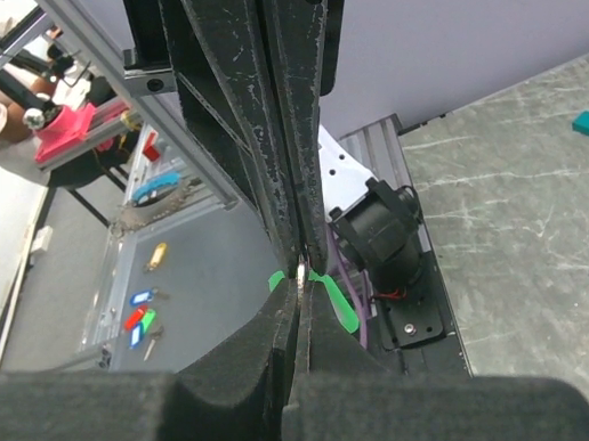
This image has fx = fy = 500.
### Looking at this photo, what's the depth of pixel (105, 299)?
approx. 863 millimeters

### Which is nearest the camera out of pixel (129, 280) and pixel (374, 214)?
pixel (374, 214)

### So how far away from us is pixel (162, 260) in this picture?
approx. 850 millimeters

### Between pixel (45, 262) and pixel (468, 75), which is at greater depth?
pixel (45, 262)

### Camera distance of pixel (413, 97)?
approx. 761 millimeters

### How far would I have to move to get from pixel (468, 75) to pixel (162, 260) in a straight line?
approx. 575 millimeters

